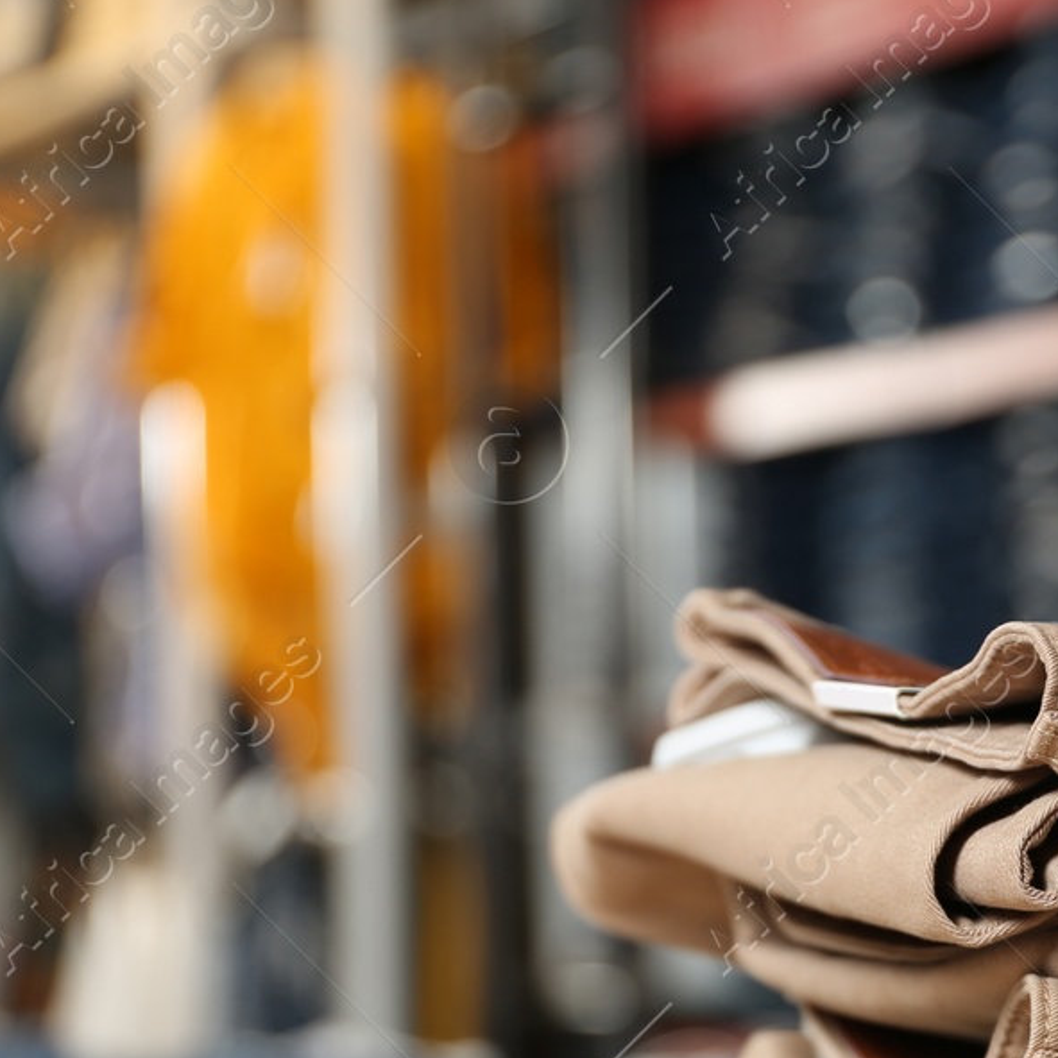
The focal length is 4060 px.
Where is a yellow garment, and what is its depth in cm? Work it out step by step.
Location: (269, 353)
Edges: (308, 765), (315, 67)
Size in the image = √((315 − 308)² + (765 − 67)²) = 698 px
Actual size ≈ 66.0 cm
Depth = focal length × actual size / size in the image = 4060 × 66.0 / 698 = 383.9 cm
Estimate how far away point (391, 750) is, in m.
3.741
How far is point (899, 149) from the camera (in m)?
3.428
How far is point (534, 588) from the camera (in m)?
3.851
